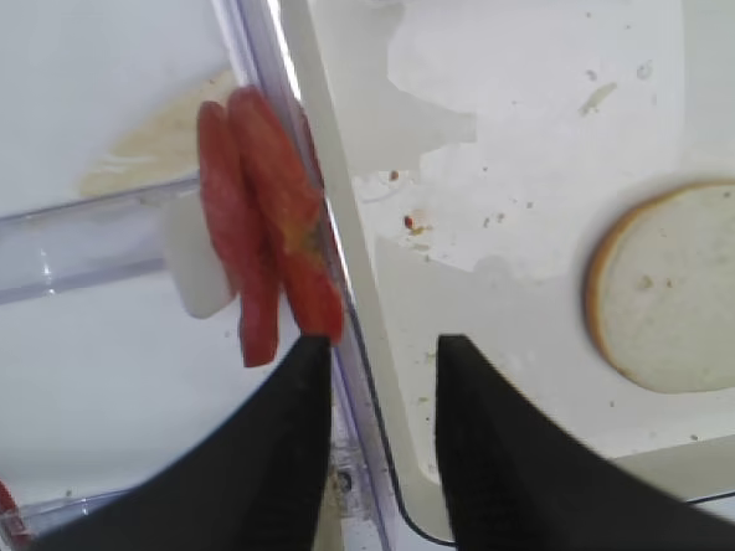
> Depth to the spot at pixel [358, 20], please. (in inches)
That's 8.4 in.
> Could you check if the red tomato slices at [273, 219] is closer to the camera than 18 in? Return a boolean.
true
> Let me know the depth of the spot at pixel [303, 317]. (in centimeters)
Maybe 20.7 cm.
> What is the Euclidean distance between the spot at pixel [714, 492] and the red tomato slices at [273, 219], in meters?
Roughly 0.224 m in a straight line.
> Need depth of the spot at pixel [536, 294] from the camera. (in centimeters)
The depth is 25.6 cm.
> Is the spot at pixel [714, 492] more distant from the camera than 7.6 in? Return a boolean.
true
